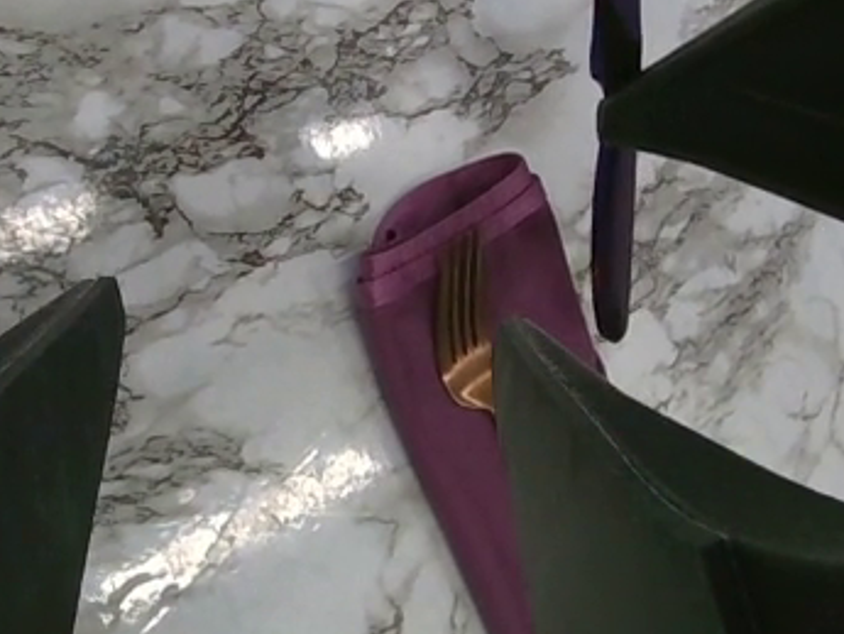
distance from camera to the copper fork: 31.8 cm
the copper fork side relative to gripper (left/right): right
